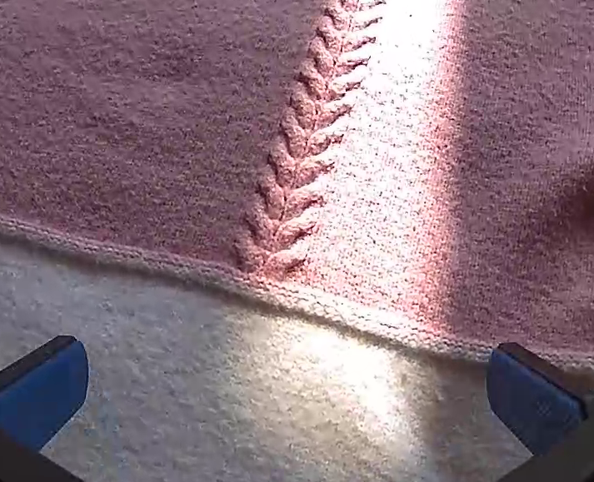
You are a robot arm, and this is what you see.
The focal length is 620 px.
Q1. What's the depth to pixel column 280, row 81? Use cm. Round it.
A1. 20 cm.

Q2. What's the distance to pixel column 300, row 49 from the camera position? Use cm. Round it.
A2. 20 cm.

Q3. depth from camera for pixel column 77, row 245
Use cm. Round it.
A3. 18 cm.

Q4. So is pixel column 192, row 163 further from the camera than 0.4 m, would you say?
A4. Nope.

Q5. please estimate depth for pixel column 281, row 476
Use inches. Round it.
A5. 6 in.

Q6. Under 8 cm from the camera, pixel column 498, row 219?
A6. Nope.

